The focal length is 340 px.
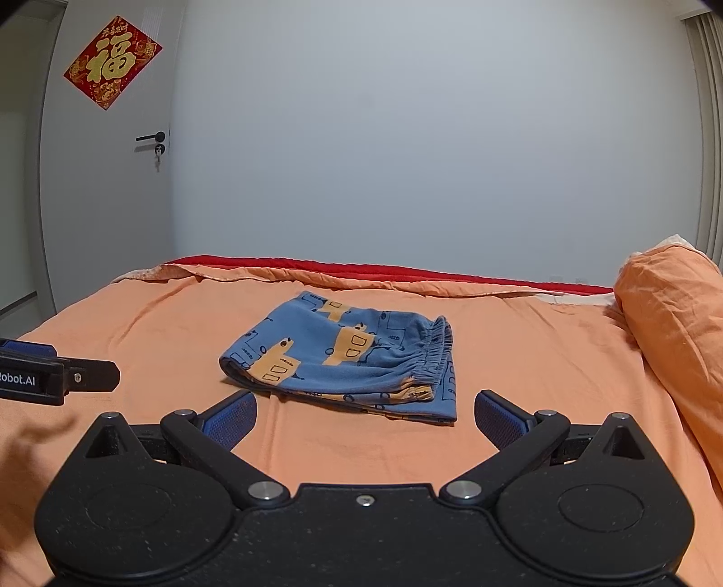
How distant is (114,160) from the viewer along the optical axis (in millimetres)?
1298

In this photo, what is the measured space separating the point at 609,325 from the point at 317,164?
1.391 m

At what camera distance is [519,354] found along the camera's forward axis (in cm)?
40.3

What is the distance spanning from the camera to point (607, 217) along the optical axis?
140.6 centimetres

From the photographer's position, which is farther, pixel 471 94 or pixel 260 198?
pixel 260 198

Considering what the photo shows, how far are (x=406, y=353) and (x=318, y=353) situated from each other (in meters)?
0.101

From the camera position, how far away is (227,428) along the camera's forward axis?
0.352ft

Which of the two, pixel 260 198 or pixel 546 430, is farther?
pixel 260 198

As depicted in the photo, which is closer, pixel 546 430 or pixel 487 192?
pixel 546 430

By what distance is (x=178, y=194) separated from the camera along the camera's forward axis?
1575 mm

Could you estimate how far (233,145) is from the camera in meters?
1.469

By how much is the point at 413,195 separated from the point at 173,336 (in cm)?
129.2

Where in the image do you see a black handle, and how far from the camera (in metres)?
(157, 137), 1.402 metres

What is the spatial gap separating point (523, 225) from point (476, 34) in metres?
0.996

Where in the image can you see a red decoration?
(113, 61)

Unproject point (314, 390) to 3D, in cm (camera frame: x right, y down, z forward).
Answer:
(-5.2, 7.3, 31.8)

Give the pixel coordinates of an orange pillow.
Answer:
(673, 325)

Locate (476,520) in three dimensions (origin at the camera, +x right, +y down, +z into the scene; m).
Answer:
(0.019, 0.036, 0.049)

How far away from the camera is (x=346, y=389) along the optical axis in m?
0.317

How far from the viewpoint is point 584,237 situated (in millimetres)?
1463
